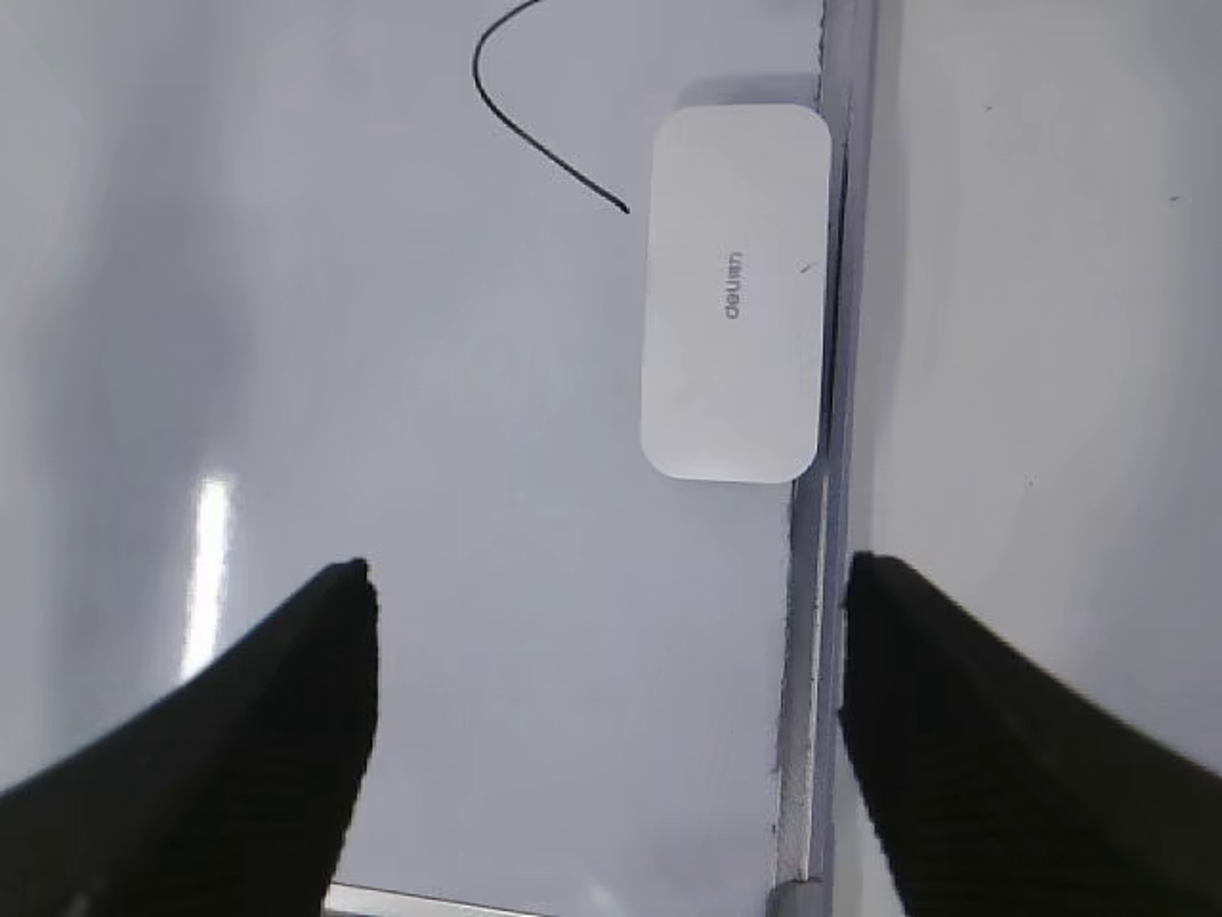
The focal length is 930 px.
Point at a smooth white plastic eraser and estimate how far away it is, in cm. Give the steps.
Pixel: (732, 371)
Edge pixels: (727, 479), (743, 105)
Apparent span = sqrt((743 - 727)**2 + (479 - 105)**2) = 374 px
True span ~ 13.7 cm
Depth = focal length * true span / apparent span = 930 * 13.7 / 374 = 34.1 cm
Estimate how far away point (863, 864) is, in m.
0.36
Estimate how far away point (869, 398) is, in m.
0.36
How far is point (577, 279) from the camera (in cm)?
37.9
